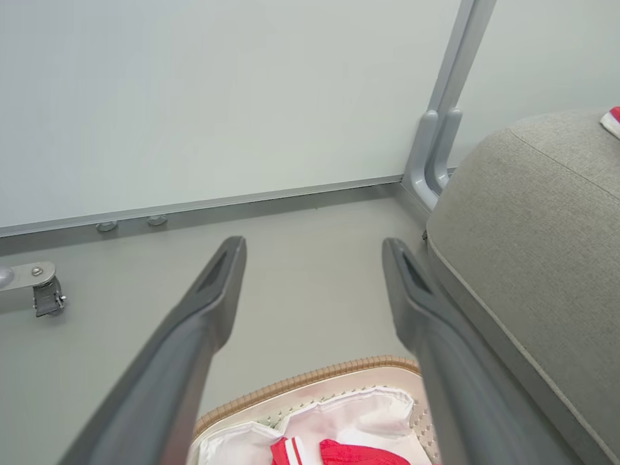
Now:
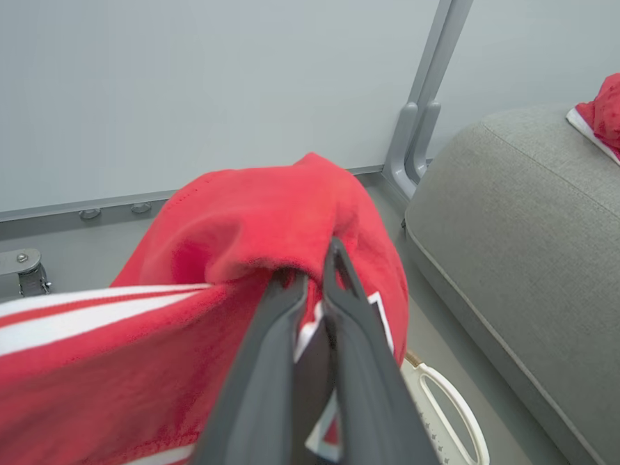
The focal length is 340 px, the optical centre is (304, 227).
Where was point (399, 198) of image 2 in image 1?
[419, 209]
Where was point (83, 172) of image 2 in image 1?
[99, 185]
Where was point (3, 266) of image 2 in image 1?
[18, 279]
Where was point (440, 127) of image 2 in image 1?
[461, 135]
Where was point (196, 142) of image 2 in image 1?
[211, 154]
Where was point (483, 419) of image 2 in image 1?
hidden
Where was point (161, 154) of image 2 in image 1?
[176, 167]
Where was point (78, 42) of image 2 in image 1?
[93, 55]
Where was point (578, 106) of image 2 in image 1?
[613, 110]
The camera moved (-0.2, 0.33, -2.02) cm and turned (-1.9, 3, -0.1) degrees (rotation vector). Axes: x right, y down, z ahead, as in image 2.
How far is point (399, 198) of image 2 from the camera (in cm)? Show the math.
Same point in image 1: (419, 209)
Lens distortion: small
Without the rotation = (419, 209) rotated by (1.9, -3, 0.1) degrees = (400, 198)
Disparity in x = 400 - 399 = 1 px, too small to triangulate
Estimated depth ≈ 87.5 cm
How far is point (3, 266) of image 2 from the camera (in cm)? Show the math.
Same point in image 1: (18, 279)
Lens distortion: too large to triangulate
Estimated depth ≈ 49.5 cm
